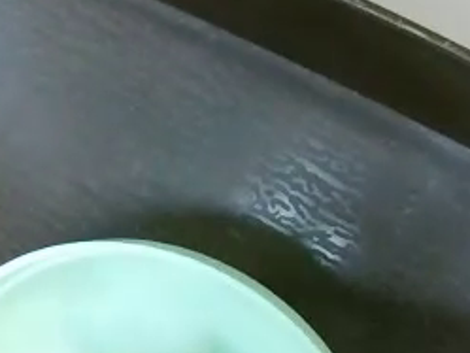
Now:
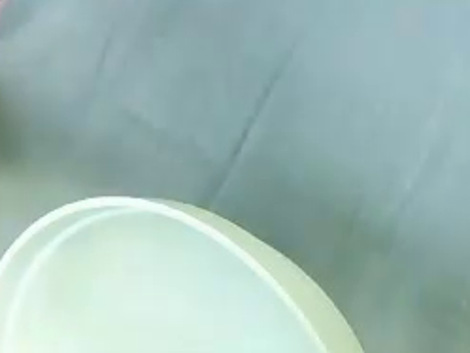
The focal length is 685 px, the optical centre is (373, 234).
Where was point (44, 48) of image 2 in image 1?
out of view
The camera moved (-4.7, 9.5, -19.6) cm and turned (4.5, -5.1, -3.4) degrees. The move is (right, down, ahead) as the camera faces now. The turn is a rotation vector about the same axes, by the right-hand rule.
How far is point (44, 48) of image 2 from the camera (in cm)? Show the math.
In image 1: out of view, so can't triangulate
Estimated depth ~ 40.6 cm
